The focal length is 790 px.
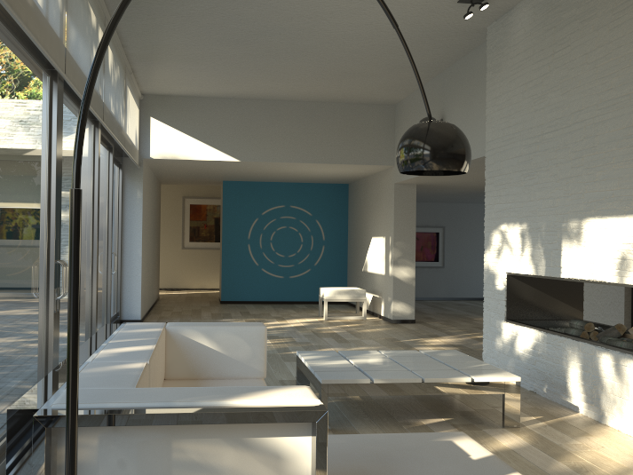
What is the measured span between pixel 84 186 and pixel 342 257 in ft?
28.1

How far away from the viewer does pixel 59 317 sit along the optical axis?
5.12m

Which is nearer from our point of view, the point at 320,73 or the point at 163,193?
the point at 320,73

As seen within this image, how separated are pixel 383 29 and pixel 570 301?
2.92m

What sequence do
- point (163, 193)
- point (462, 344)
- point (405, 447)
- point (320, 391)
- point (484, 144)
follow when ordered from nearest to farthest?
point (405, 447), point (320, 391), point (484, 144), point (462, 344), point (163, 193)

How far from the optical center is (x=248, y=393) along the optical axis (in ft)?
7.59

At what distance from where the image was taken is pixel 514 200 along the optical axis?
6.33 metres

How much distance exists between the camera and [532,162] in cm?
600

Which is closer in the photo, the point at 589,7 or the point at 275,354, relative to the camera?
the point at 589,7

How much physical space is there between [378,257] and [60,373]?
935 cm

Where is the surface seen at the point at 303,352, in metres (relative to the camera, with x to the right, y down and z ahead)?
(-0.10, 0.83, 5.69)

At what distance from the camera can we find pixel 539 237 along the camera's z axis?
5.89 meters

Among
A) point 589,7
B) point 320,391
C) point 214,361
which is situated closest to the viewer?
point 214,361

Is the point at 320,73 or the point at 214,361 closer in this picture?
the point at 214,361

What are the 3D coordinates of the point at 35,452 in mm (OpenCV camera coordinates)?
(-726, 555, 2036)

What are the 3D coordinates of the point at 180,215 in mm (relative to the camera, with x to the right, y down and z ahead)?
(-3053, -499, 17716)

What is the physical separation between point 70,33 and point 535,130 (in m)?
3.39

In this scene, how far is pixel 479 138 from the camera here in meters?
7.61

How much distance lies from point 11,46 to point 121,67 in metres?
4.42

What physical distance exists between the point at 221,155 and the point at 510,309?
5313 millimetres

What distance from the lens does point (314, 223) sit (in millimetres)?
14279

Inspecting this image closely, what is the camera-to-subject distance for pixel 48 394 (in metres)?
2.31

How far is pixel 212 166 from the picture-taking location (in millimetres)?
11441
